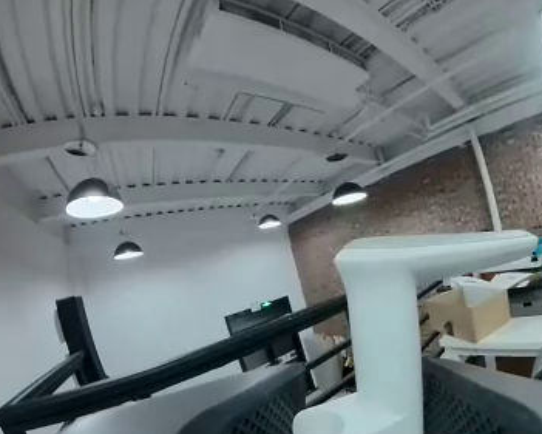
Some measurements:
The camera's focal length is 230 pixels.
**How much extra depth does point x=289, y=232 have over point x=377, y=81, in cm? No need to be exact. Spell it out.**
five hundred one centimetres

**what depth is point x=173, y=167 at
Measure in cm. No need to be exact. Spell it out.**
three hundred eighty-nine centimetres

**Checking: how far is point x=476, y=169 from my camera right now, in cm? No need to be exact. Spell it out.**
two hundred fifty-nine centimetres

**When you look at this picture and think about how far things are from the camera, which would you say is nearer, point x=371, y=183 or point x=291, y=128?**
point x=291, y=128

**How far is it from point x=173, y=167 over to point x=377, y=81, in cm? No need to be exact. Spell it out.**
three hundred nineteen centimetres

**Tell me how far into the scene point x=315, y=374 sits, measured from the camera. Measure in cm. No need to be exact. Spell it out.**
six hundred twenty-eight centimetres

